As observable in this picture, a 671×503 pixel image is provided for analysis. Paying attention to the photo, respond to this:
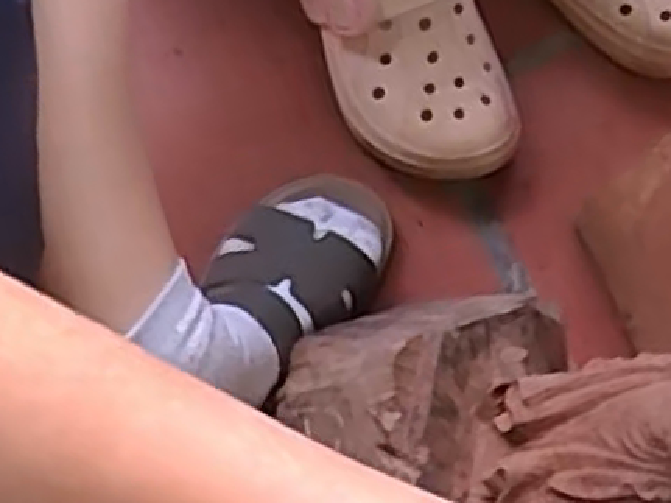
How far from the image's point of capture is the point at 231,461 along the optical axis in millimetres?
315

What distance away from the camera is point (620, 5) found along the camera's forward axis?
2.234 ft

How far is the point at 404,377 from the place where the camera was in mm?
527

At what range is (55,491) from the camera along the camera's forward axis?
0.308 metres

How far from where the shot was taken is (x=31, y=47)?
1.480 ft

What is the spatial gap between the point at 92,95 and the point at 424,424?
0.223 metres

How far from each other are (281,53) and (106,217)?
0.849 ft

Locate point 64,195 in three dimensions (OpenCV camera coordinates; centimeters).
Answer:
(-12.4, -2.6, 48.5)

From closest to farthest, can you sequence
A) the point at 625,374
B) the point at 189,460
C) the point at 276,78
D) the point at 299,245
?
1. the point at 189,460
2. the point at 625,374
3. the point at 299,245
4. the point at 276,78

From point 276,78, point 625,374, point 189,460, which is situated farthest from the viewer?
point 276,78

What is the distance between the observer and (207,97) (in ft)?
2.368

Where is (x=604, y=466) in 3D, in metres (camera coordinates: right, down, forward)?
(0.118, 0.094, 0.468)

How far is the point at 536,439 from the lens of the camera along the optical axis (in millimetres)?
501

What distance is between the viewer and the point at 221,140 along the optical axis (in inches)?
28.33

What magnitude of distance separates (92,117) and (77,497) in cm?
23.2

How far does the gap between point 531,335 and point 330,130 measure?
232mm

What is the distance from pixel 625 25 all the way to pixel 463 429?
306 mm

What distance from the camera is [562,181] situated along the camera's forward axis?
2.347 ft

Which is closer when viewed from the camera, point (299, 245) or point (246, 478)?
point (246, 478)

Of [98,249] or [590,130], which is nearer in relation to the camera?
[98,249]

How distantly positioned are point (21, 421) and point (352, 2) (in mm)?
405

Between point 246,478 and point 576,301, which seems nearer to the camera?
point 246,478

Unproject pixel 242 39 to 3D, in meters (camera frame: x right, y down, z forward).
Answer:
(-0.064, -0.146, 0.722)
